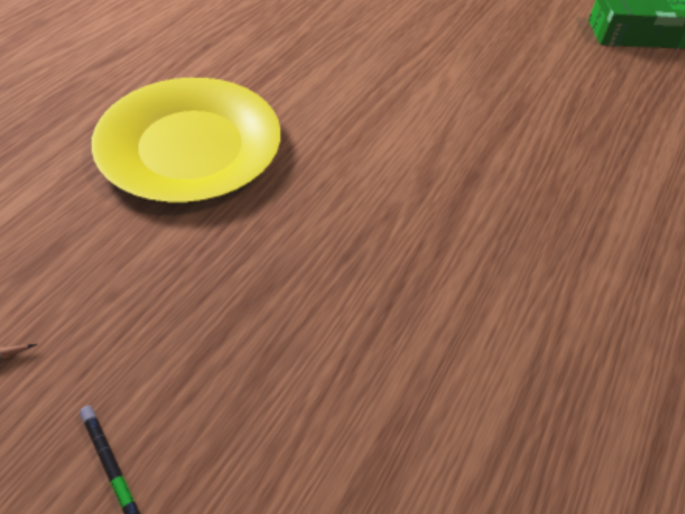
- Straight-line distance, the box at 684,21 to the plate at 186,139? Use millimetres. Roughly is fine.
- The distance from the box at 684,21 to the plate at 186,139 is 499mm.
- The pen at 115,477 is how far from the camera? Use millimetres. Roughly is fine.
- From the lens, the pen at 115,477 is about 341mm away.
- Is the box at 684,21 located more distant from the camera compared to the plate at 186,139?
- Yep.
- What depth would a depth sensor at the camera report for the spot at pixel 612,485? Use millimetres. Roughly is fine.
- The camera sees the spot at pixel 612,485 at a depth of 351mm.
